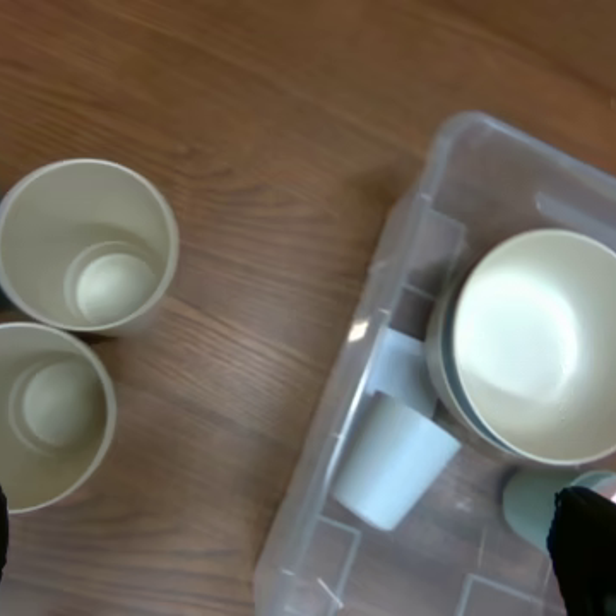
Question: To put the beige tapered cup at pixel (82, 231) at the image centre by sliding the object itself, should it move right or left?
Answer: right

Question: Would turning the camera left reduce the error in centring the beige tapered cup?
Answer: yes

